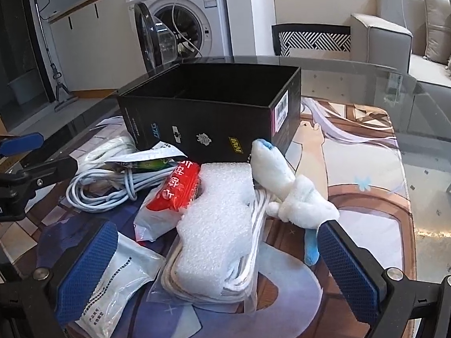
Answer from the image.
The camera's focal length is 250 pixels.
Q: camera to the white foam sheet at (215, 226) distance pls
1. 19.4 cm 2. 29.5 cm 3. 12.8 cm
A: 3
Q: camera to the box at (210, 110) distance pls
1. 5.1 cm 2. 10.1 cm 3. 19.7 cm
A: 3
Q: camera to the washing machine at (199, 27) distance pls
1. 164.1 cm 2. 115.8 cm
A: 2
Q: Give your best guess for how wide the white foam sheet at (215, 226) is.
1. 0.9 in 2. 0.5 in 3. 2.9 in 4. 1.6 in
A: 4
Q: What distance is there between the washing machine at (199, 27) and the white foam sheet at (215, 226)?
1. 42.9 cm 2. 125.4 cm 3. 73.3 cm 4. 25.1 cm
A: 2
